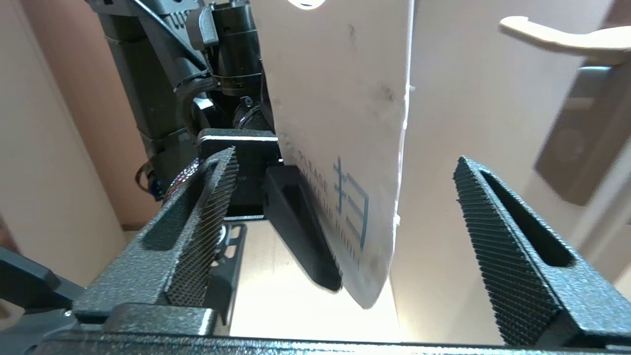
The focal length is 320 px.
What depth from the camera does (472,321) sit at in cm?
54.6

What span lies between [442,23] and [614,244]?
550 millimetres

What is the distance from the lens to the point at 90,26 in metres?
0.963

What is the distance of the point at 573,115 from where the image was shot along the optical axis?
12.43 inches

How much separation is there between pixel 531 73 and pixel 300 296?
1047 millimetres

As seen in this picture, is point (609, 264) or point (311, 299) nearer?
point (609, 264)

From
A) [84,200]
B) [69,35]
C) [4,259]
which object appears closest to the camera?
[4,259]

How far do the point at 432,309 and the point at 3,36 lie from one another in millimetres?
1313

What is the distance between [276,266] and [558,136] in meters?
1.165

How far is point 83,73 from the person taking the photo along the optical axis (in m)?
1.035

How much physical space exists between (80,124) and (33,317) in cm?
116.6

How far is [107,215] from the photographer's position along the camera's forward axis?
1245 millimetres

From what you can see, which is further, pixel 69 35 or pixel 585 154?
pixel 69 35

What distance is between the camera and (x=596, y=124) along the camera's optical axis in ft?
0.945

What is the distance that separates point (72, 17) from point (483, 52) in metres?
1.133

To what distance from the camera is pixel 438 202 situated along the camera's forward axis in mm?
723

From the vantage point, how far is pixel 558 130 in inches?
13.19

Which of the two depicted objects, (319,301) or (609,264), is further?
(319,301)

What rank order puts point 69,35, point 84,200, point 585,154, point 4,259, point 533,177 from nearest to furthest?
point 4,259 → point 585,154 → point 533,177 → point 69,35 → point 84,200

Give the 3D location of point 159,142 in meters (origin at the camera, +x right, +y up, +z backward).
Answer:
(-0.212, 0.052, -0.422)

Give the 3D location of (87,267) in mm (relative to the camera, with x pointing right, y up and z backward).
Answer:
(-830, -312, -1129)

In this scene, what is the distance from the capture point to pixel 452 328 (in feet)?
2.066

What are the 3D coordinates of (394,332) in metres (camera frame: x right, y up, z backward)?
(0.255, -0.500, -1.044)
